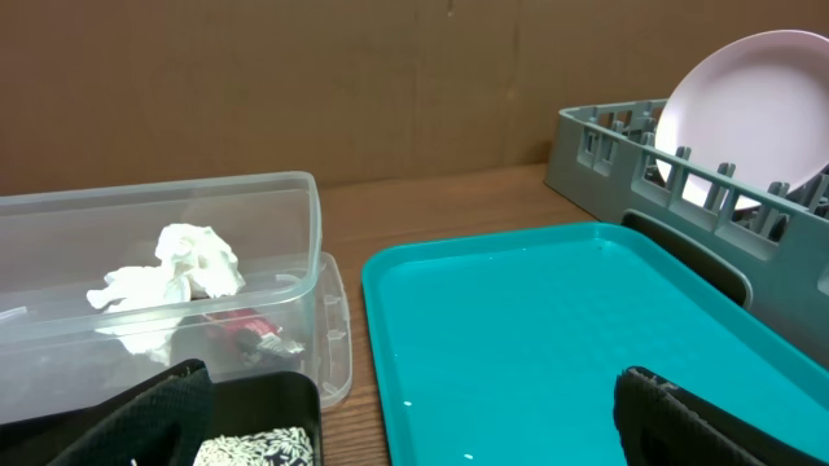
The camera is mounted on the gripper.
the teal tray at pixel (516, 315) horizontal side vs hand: Right.
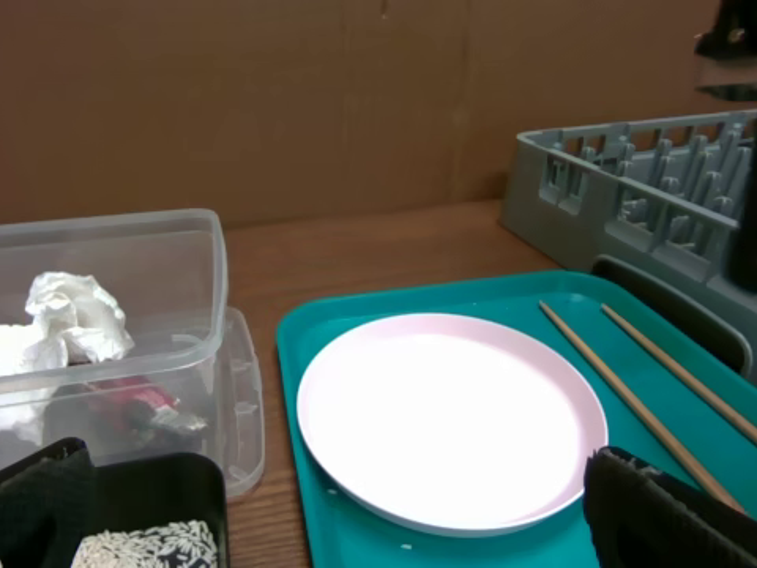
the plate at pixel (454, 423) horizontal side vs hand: Right.
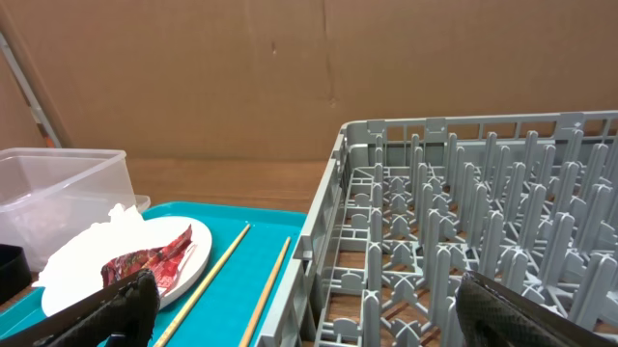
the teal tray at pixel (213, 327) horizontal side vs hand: Left.
